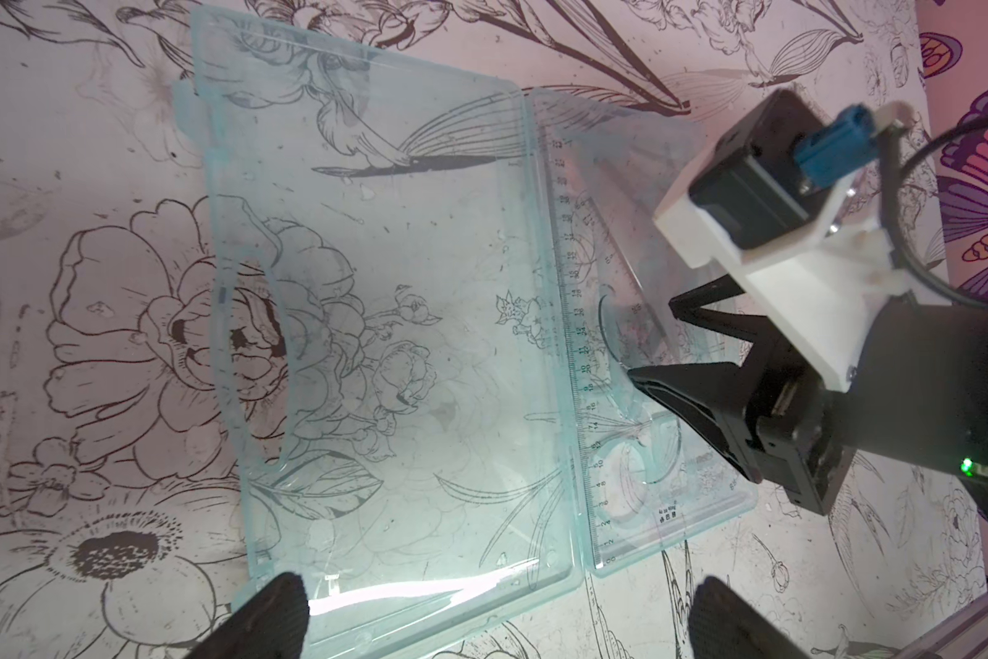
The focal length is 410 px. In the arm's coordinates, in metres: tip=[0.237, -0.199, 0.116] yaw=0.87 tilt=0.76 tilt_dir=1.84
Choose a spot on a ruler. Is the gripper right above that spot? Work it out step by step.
Ruler: at (663, 488)
Spot straight below the gripper: (393, 514)
Gap right in the image ≈ 0.168 m
Gap up in the image ≈ -0.001 m
Image right, in the arm's axes = (cos(yaw), sin(yaw)) = (cos(0.87), sin(0.87)) = (0.645, 0.764)
Image up, in the arm's axes = (-sin(yaw), cos(yaw)) = (-0.764, 0.645)
Move = gap right · image right + gap up · image up = 0.168 · (0.645, 0.764) + (-0.001) · (-0.764, 0.645) = (0.109, 0.128) m
Target = tip + move = (0.237, -0.199) + (0.109, 0.128) = (0.346, -0.071) m
Length of the move = √(0.109² + 0.128²) = 0.168 m
Lined up (within 0.02 m)? 0.168 ≥ 0.02, so no
